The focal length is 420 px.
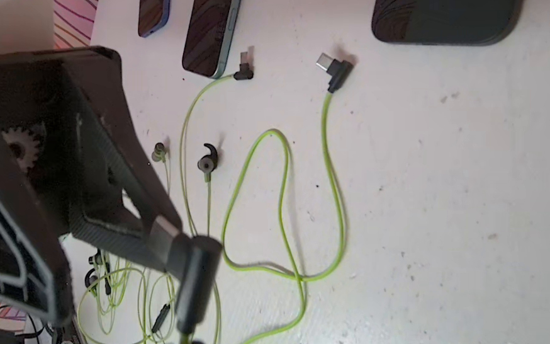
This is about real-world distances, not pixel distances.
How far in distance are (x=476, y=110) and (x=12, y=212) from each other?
0.680 ft

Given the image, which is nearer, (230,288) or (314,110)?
(314,110)

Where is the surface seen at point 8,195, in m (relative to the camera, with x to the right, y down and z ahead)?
(-0.069, 0.006, 0.100)

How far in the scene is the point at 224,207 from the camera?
0.36 m

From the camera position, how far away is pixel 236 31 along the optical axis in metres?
0.37

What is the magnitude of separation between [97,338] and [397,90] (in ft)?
1.59

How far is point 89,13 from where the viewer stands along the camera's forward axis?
712 millimetres

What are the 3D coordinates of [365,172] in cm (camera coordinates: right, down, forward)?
(4.9, -0.1, 26.6)

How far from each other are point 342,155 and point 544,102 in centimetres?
10.4

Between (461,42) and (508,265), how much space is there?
3.86 inches

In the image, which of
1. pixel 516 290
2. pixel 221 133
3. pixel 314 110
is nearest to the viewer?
pixel 516 290

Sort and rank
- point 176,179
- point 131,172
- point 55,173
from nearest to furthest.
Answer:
point 131,172 → point 55,173 → point 176,179

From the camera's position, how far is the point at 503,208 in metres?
0.21

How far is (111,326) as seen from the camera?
512 millimetres

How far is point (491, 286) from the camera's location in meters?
0.22

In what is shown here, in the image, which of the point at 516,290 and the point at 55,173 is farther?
the point at 516,290

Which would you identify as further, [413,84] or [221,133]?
[221,133]

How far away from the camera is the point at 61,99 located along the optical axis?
148mm

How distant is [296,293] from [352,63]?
0.475 feet

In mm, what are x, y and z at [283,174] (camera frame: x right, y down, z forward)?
(3, 1, 316)

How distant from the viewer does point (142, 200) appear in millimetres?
123

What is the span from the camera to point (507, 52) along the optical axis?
0.711ft

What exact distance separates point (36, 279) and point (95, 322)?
50.9cm
